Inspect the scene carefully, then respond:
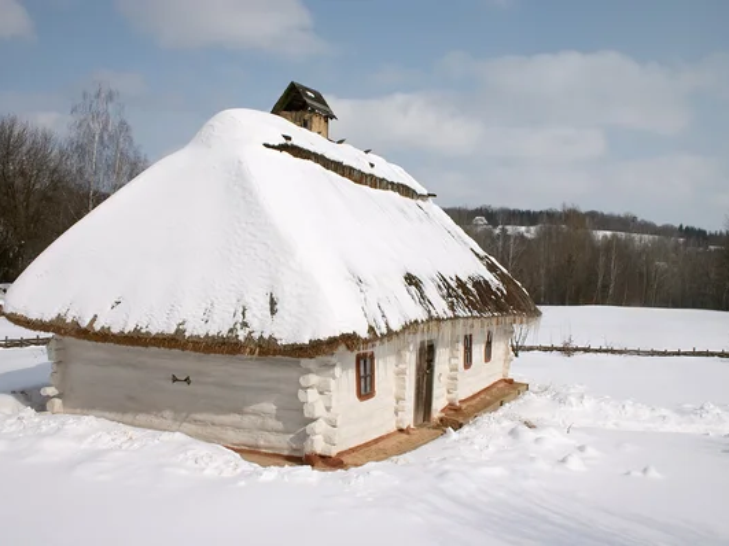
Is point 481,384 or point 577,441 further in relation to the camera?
point 481,384

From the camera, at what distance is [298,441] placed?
8.49 metres

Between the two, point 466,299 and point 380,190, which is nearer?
point 466,299

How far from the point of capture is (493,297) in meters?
14.7

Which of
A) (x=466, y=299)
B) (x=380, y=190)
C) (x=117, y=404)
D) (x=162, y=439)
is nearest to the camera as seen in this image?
(x=162, y=439)

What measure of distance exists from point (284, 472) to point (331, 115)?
12790 mm

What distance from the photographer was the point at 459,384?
13.9 meters

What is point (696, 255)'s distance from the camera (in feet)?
242

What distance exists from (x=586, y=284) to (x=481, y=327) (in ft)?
157

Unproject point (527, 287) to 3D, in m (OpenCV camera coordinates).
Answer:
(16.75, 1.48, 58.07)

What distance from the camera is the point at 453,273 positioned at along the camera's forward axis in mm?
13474

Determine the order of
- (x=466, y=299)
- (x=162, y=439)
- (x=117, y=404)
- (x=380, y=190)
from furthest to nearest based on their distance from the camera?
1. (x=380, y=190)
2. (x=466, y=299)
3. (x=117, y=404)
4. (x=162, y=439)

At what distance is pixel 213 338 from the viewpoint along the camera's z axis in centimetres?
810

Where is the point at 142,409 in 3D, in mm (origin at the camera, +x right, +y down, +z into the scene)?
(-3715, 2283, 9482)

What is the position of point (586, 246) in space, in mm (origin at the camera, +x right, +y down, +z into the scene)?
(23422, -2820, 59655)

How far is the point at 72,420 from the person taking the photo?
344 inches

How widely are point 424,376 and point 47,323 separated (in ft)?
23.6

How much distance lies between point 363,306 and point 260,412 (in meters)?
2.25

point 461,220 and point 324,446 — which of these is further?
point 461,220

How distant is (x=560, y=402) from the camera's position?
51.1ft

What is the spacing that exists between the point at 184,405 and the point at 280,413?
5.66 feet

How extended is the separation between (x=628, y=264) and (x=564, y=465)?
61.5m

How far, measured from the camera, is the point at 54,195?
45.8 meters
